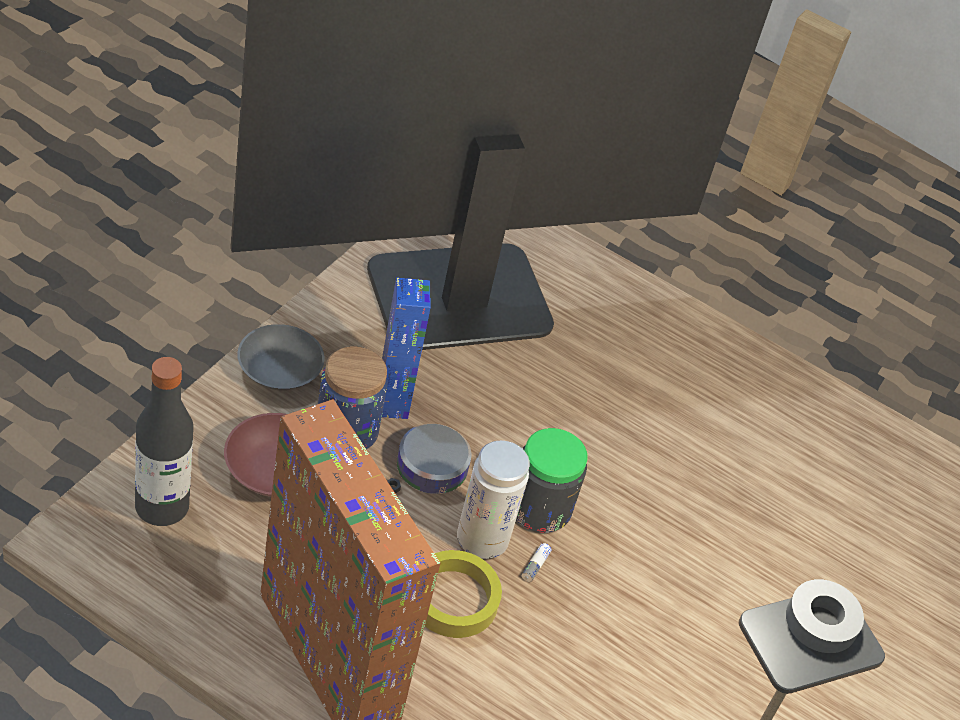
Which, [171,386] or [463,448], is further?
[463,448]

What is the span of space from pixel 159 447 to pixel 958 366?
2.214 m

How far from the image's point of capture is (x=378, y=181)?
6.345 feet

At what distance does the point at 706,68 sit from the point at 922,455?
0.569 metres

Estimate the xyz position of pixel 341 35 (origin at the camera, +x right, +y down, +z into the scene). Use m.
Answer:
(-0.149, -0.348, 1.757)

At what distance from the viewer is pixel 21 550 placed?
1768 mm

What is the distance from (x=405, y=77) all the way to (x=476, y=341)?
394 mm

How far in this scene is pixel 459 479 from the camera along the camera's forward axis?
75.05 inches

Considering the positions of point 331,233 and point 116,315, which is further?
point 116,315

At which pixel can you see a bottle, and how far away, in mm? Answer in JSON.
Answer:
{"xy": [163, 449], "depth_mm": 1721}

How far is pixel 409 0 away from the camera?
174.8cm

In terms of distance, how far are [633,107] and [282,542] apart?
0.690m

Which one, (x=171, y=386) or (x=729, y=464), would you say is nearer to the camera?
(x=171, y=386)

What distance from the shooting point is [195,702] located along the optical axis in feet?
8.671

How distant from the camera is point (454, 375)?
6.704ft

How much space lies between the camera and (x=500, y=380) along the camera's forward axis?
6.727 feet

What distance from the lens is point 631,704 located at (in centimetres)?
176.2

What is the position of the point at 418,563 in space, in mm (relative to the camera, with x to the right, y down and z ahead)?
(-55, 183, 1470)
